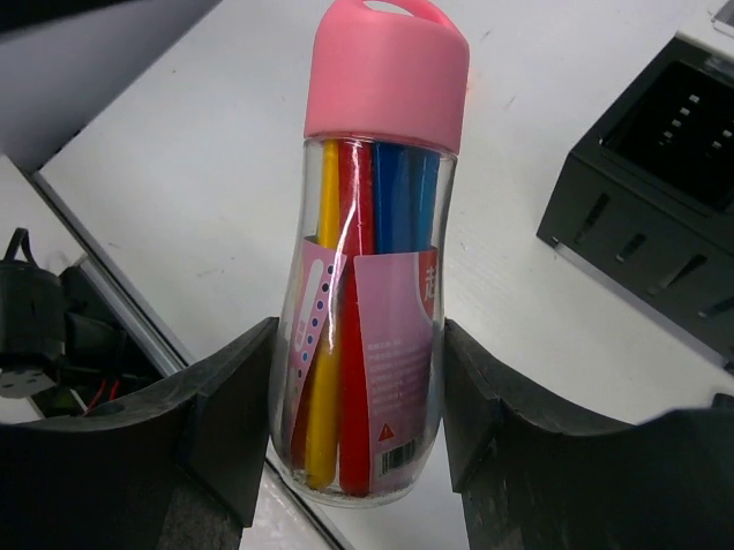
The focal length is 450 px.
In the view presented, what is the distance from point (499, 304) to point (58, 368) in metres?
0.343

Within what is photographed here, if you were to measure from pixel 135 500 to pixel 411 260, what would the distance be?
7.3 cm

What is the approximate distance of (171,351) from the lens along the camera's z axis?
42.4 cm

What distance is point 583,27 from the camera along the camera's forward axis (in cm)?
43.9

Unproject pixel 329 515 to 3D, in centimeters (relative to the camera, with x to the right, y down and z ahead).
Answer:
(-2.9, 18.6, 34.9)

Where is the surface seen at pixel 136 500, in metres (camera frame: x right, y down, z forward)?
(-0.032, 0.032, 0.064)

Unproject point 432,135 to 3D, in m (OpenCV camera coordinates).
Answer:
(0.015, -0.033, 0.106)

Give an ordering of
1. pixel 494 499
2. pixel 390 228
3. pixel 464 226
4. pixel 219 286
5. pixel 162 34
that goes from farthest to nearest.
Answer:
pixel 162 34
pixel 219 286
pixel 464 226
pixel 390 228
pixel 494 499

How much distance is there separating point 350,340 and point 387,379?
13 mm

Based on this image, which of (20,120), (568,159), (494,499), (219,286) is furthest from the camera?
(20,120)

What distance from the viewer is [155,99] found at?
0.521m

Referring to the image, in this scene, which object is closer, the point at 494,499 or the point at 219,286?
the point at 494,499

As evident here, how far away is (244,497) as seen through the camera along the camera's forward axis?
0.109 metres

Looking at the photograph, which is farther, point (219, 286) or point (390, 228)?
point (219, 286)

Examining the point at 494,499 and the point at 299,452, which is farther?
the point at 299,452

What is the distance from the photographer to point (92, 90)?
55.3cm

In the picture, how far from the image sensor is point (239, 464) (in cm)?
10.5

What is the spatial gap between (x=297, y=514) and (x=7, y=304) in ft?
0.834

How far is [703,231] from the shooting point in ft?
0.775

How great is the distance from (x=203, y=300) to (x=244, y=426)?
0.344m

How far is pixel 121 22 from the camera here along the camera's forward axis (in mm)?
530

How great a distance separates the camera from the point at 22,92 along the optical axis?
508 mm

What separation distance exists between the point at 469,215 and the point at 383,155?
31.0 centimetres
